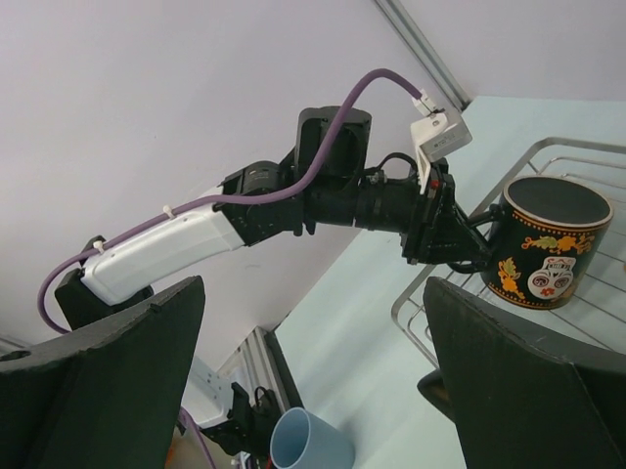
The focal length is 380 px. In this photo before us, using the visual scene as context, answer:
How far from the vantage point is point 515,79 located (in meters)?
0.696

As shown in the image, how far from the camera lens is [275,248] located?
0.896m

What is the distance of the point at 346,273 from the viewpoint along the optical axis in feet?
2.688

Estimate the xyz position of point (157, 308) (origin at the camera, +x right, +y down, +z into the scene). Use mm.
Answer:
(-45, 20, 107)

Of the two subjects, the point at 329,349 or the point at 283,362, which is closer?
the point at 329,349

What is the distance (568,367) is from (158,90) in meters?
0.779

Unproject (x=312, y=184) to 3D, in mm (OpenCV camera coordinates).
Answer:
(-5, -54, 393)

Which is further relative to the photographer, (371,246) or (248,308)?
(248,308)

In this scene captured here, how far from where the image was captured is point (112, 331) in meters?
0.089

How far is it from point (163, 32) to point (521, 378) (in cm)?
78.0

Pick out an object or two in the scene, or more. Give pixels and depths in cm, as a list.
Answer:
- cup (308, 445): 48.4 cm
- mug (548, 244): 37.4 cm

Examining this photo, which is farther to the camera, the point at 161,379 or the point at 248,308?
the point at 248,308

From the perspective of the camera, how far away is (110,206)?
0.748 m

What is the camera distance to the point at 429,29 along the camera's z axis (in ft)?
2.512

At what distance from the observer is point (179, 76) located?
706mm

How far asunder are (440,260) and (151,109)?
1.945 feet

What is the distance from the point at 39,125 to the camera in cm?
66.3

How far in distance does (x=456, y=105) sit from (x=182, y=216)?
0.731 metres
